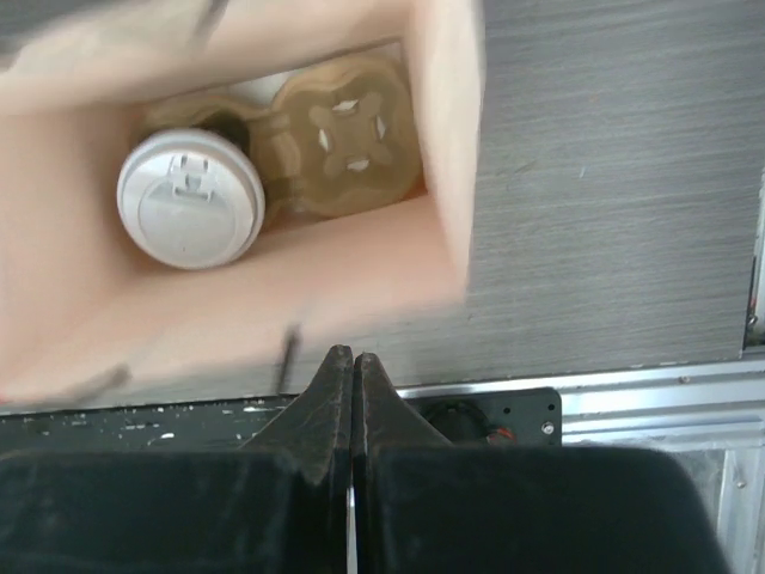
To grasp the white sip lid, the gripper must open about 7.7 centimeters.
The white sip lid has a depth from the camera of 27.8 centimeters.
